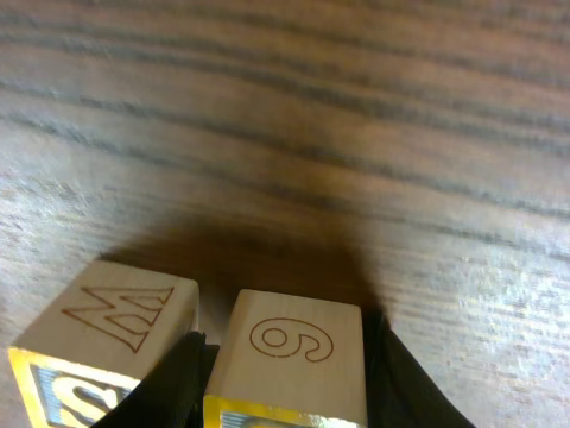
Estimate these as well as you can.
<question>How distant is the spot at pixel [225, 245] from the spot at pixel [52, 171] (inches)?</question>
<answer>1.7</answer>
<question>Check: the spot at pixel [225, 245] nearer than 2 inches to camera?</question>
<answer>No.</answer>
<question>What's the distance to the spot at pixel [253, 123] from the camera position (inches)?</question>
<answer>3.0</answer>
